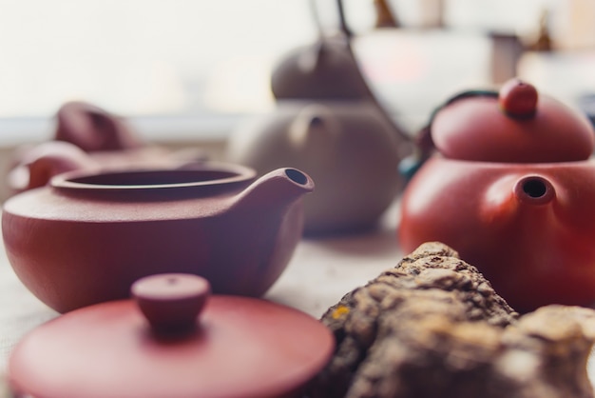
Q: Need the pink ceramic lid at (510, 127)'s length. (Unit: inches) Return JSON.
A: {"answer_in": 2.4}
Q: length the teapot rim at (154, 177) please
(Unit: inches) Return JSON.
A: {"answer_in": 3.4}
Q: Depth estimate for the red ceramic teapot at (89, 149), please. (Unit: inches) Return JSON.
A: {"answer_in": 19.3}
